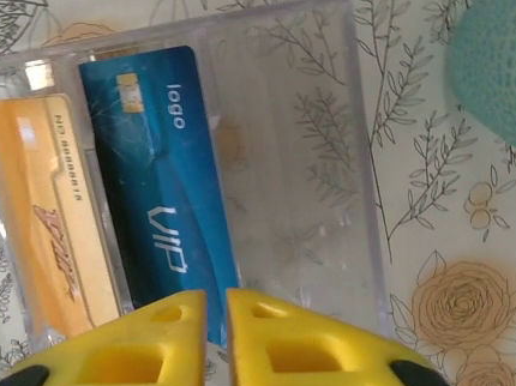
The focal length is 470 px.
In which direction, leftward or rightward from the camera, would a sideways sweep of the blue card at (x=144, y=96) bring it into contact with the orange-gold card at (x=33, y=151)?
leftward
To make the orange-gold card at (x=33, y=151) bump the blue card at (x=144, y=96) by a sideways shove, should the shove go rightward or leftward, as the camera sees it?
rightward
